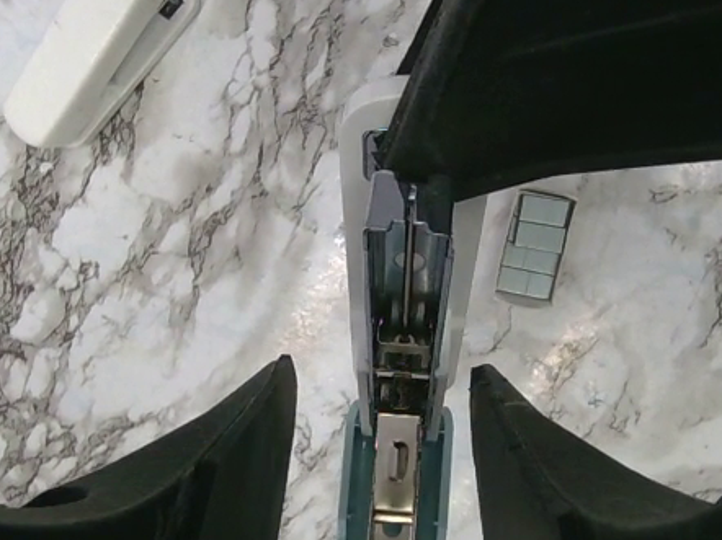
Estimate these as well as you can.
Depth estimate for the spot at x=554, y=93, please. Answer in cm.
About 9.6 centimetres.
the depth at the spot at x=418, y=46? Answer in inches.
About 4.5 inches.
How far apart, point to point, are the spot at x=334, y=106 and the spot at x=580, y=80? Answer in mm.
About 239 millimetres.
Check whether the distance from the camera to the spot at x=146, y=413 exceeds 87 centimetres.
No.
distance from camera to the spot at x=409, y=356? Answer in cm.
About 12.6 centimetres.
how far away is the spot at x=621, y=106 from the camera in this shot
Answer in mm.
About 94 millimetres.
